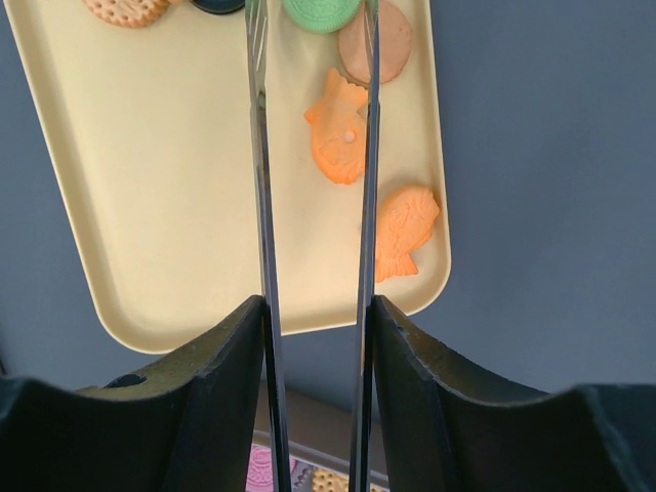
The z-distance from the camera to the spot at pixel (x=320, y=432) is 25.0 cm.
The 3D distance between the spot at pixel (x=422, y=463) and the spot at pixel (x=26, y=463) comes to 6.1 cm.
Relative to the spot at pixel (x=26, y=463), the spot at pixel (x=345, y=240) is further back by 21.9 cm.
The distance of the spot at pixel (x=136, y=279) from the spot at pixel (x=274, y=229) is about 9.3 cm.
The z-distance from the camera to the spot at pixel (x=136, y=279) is 25.3 cm.
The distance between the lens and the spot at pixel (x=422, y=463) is 7.2 cm.
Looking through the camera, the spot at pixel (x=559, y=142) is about 24.6 cm away.
